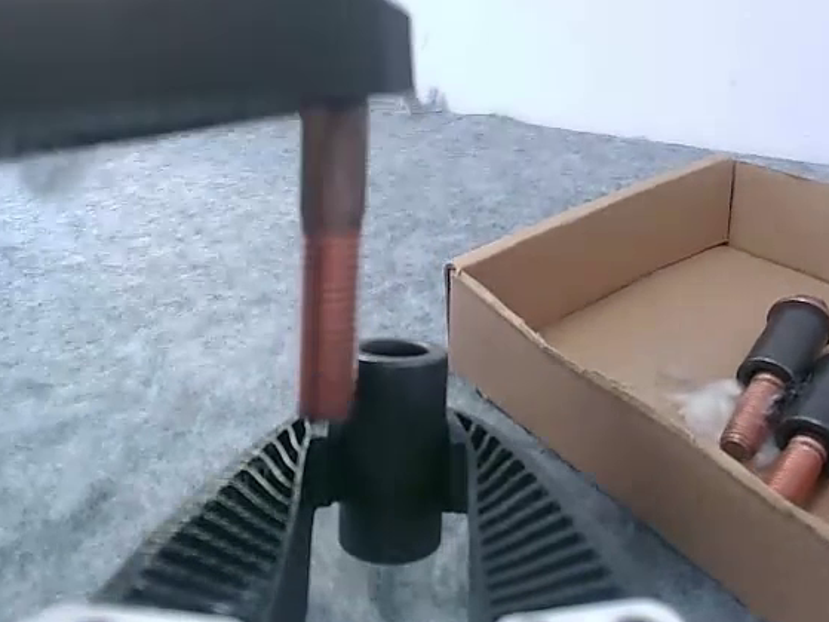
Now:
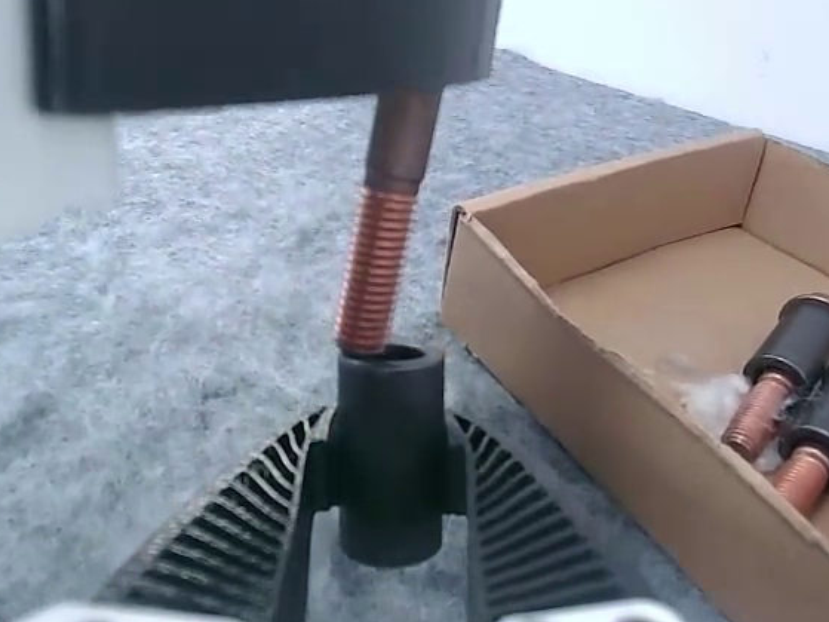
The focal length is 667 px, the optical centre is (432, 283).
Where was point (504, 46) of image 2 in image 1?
[491, 111]
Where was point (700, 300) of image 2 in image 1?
[694, 317]
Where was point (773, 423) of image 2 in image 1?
[764, 419]
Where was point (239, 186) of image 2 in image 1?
[259, 275]
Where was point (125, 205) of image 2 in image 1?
[160, 306]
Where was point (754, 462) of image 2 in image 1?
[751, 458]
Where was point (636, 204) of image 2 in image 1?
[618, 237]
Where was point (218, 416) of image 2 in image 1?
hidden
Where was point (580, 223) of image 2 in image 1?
[567, 262]
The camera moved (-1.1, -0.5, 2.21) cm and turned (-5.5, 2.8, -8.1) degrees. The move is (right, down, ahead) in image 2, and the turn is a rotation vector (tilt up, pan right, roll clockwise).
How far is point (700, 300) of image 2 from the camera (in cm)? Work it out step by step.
In image 1: (694, 317)
Lens distortion: small
With the camera's turn undone = (694, 317) rotated by (5.5, -2.8, 8.1) degrees = (654, 287)
Shift in x = 654 - 700 = -46 px
Pixels from centre = 654 - 432 = 222 px
Depth = (focal length * move right - pixels from centre * move ahead) / shift = (667 * (-1.1) - 222 * 2.21) / (-46) = (-733.7 - 490.62) / (-46) = -1224.32 / (-46) = 26.6 cm
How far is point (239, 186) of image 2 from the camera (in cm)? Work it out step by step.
In image 1: (259, 275)
Lens distortion: small
With the camera's turn undone = (259, 275) rotated by (5.5, -2.8, 8.1) degrees = (230, 183)
Shift in x = 230 - 239 = -9 px, too small to triangulate
Depth by eye ~ 31.3 cm
